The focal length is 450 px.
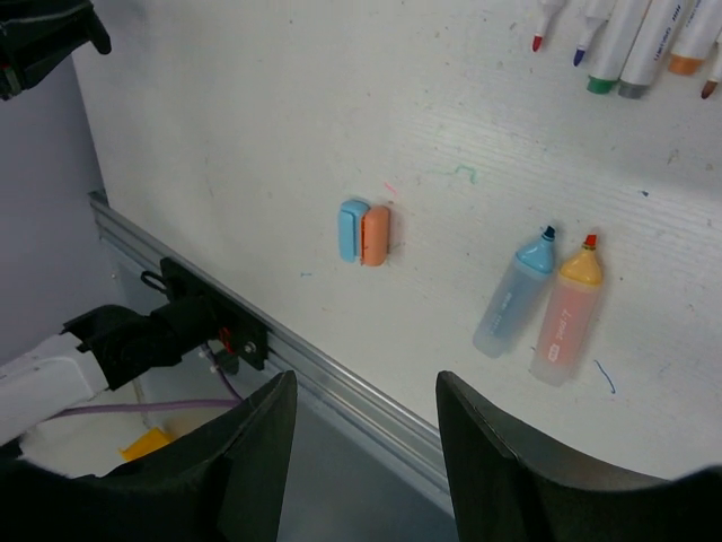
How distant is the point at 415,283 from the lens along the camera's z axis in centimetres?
33.8

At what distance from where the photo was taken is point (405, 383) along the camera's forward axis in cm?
39.5

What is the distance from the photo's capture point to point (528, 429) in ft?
0.31

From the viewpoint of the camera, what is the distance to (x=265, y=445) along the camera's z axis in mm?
98

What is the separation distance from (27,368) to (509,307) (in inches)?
16.50

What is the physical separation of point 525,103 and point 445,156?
58 mm

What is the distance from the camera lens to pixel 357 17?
277 mm

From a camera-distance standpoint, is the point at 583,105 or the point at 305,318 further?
the point at 305,318

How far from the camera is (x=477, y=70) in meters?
0.24

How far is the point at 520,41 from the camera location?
8.87 inches

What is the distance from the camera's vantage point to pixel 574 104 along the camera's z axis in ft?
0.73

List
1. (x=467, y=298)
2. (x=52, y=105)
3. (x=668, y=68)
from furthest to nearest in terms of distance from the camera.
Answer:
(x=52, y=105) > (x=467, y=298) > (x=668, y=68)

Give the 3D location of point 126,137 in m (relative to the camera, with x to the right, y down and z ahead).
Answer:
(-0.295, -0.171, 0.532)

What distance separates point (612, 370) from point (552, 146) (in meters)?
0.14

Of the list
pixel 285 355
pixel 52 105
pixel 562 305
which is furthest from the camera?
pixel 52 105

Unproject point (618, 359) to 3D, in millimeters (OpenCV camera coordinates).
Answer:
(148, 49, 262)

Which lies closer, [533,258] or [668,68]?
[668,68]

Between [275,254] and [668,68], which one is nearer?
[668,68]

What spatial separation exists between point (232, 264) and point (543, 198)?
0.35 m

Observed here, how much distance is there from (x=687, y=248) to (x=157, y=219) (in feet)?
1.85

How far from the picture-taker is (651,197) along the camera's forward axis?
21.7 cm

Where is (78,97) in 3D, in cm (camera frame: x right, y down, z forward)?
(-39.7, -24.6, 59.6)

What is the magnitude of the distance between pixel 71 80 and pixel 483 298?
61.3cm
